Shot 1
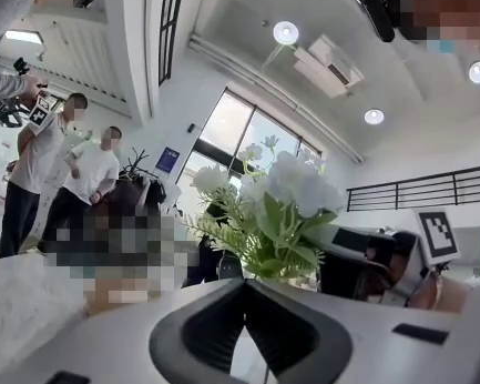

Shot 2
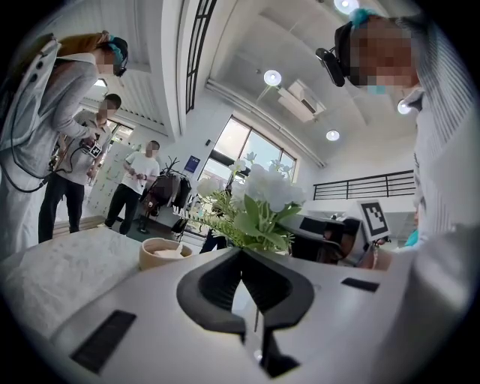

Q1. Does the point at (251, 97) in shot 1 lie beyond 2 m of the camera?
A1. Yes

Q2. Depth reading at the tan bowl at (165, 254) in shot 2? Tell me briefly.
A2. The camera is 0.34 m from the tan bowl at (165, 254) in shot 2.

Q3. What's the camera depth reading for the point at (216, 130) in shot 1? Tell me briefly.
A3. About 3.83 m.

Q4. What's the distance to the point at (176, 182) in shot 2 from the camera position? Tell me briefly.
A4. 2.50 m from the camera.

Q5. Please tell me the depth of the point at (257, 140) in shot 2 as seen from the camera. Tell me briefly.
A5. 4.34 m or so.

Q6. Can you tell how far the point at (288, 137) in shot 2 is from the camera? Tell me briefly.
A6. It's about 4.24 m away.

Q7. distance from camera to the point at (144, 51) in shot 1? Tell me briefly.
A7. I'd say 1.57 m.

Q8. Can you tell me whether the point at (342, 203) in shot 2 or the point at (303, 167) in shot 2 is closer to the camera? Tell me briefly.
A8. Closer: the point at (342, 203) in shot 2

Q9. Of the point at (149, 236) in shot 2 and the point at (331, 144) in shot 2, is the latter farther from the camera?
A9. Yes

